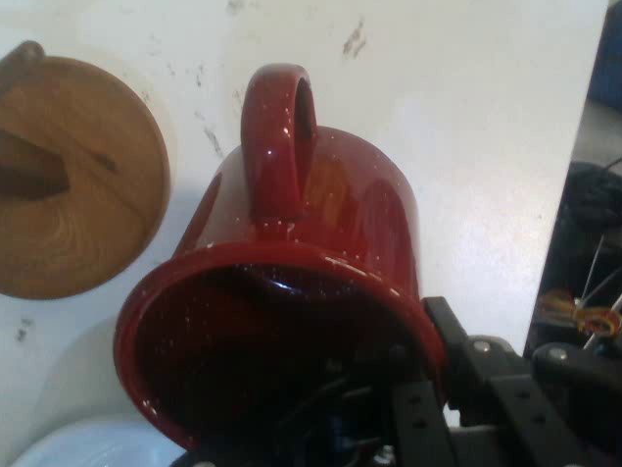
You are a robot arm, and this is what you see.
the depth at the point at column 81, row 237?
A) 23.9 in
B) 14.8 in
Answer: B
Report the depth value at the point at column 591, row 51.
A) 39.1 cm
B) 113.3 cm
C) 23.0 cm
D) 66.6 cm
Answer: A
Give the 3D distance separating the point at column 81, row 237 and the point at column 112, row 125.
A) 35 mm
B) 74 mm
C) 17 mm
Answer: B
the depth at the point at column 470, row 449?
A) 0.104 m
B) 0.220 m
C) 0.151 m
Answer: A
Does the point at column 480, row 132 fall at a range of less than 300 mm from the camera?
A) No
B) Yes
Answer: A
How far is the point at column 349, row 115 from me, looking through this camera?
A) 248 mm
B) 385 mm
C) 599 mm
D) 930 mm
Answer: B
